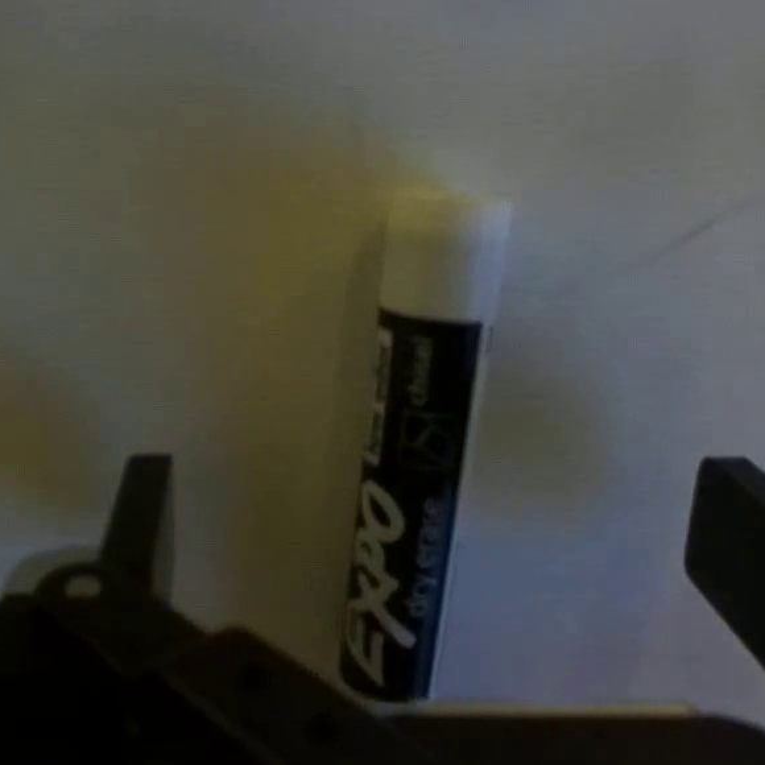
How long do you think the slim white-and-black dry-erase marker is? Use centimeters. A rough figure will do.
Around 9 centimetres
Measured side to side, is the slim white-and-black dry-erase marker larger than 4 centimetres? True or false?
False
